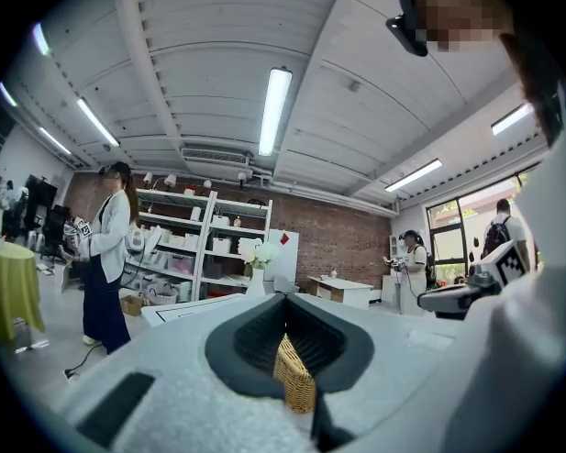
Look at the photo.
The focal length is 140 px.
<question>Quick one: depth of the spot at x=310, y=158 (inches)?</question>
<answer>95.3 in</answer>
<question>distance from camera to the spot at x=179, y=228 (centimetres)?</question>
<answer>243.5 cm</answer>
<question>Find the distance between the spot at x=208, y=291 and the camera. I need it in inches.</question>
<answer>87.5 in</answer>
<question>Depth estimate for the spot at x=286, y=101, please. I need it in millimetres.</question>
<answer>1396 mm</answer>
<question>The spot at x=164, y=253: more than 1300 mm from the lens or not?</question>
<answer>yep</answer>
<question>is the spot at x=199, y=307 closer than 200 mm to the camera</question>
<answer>nope</answer>
